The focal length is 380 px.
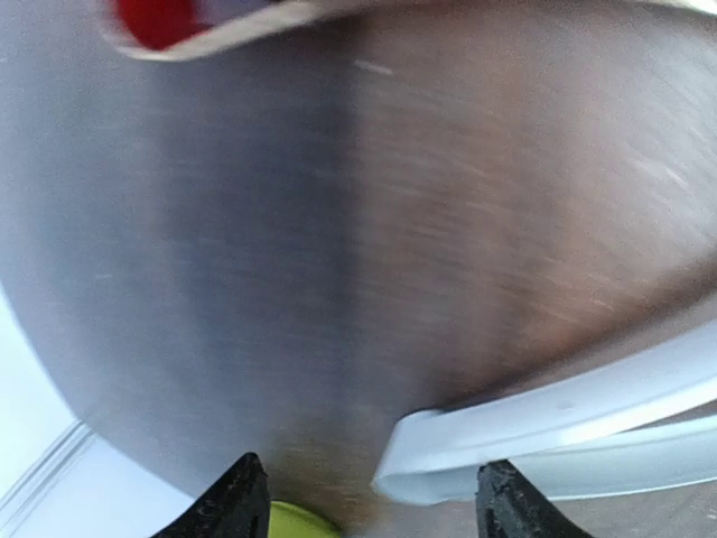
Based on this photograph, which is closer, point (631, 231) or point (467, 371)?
point (631, 231)

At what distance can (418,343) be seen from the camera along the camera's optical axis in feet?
0.346

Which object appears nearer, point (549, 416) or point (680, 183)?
point (680, 183)

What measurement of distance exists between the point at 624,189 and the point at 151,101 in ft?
0.424

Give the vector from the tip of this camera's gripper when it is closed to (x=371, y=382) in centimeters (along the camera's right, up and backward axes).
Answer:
(0.0, 2.0, -2.8)

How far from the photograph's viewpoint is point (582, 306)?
0.082m

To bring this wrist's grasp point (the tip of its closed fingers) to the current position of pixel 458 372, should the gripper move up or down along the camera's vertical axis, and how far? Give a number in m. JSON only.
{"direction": "up", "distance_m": 0.026}

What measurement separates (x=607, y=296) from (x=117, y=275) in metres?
0.186

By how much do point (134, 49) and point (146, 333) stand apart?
0.451 feet

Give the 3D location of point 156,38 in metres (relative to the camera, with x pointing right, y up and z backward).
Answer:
(-0.048, 0.055, -0.064)

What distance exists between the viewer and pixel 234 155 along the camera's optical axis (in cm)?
9.4

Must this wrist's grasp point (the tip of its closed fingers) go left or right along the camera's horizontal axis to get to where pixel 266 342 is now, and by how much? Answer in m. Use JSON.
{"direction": "left", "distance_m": 0.037}

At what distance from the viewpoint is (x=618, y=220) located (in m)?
0.069

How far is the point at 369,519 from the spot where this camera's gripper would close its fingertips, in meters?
0.121

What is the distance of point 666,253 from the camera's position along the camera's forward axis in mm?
68

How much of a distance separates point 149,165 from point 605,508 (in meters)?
0.219

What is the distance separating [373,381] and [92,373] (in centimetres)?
25.3

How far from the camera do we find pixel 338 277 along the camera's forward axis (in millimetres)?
103

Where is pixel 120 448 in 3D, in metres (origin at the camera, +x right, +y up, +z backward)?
(-0.286, -0.194, -0.341)

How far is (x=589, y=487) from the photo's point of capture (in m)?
0.105

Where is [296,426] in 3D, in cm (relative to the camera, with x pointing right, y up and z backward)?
(-3.1, -6.3, -15.2)

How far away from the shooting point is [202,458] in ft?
0.743

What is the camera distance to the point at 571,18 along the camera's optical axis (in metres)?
0.053

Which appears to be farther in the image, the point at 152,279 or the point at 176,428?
the point at 176,428

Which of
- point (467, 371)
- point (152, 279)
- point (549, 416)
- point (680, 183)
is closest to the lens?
point (680, 183)

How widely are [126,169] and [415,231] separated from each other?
104 mm

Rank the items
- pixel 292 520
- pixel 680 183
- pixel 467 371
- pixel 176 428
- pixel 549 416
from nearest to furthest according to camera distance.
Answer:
pixel 680 183
pixel 549 416
pixel 467 371
pixel 292 520
pixel 176 428
